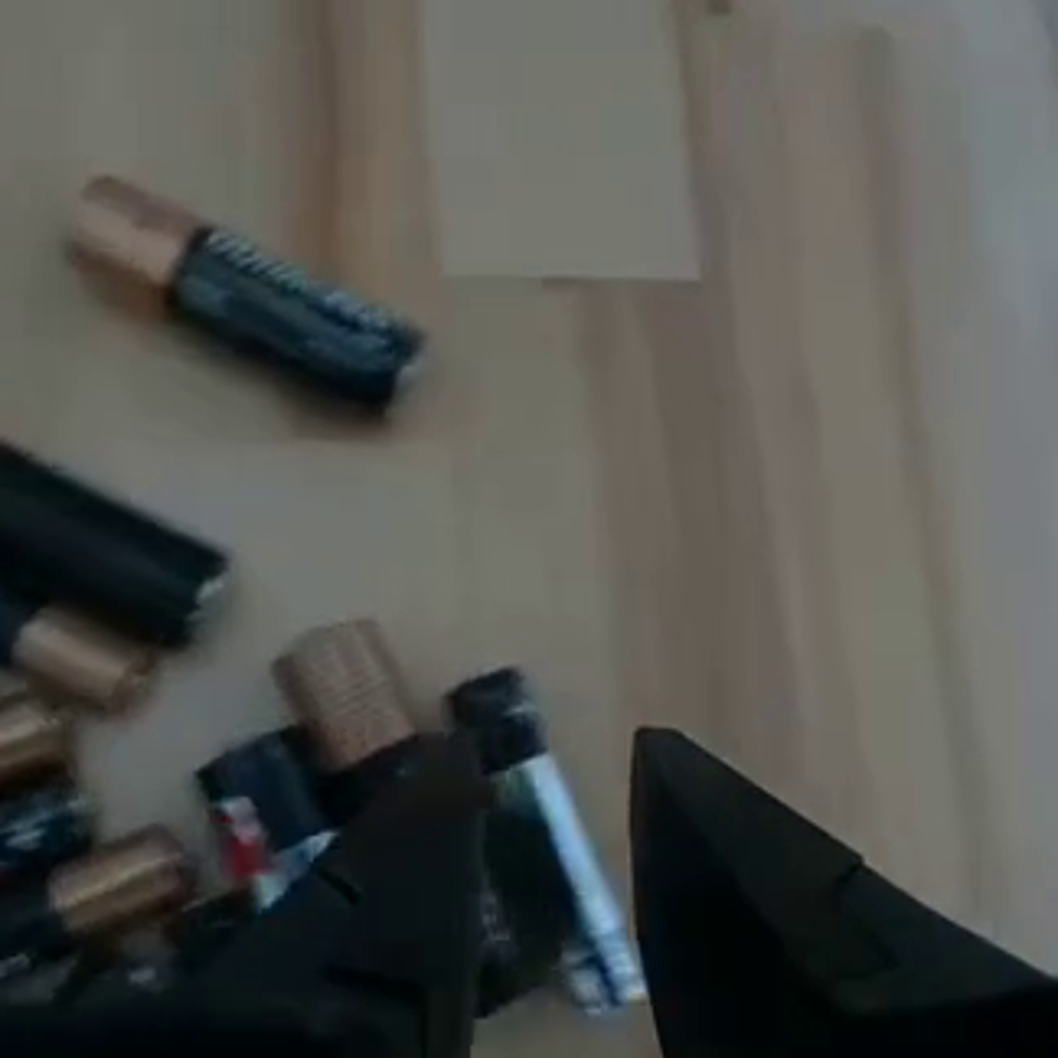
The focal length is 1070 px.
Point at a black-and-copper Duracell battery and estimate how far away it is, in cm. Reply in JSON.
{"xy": [174, 259], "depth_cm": 13.8}
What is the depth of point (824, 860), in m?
0.075
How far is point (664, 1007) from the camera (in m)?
0.090
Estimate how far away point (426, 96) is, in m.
0.165
